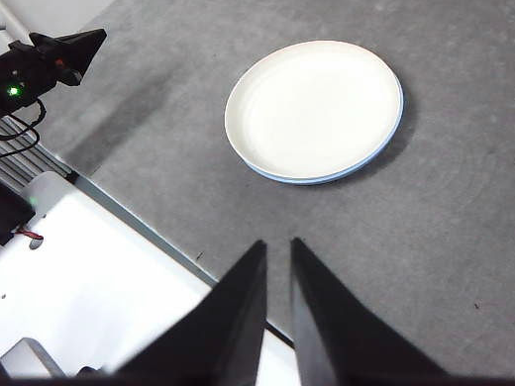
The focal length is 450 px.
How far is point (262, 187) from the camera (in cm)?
49.8
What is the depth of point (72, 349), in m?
0.447
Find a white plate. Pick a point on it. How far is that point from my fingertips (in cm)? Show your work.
Where the fingertips would meet: at (279, 254), depth ≈ 12.3 cm
White plate: at (315, 108), depth ≈ 52.9 cm
Ahead = object depth - fingertip depth = 52.9 - 12.3 = 40.6 cm
Right of the fingertips ≈ 4.6 cm
Down from the fingertips ≈ -7.6 cm
Straight-line distance = sqrt(ahead^2 + right^2 + down^2) = sqrt(40.6^2 + 4.6^2 + (-7.6)^2) = 41.6 cm
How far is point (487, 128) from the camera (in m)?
0.454
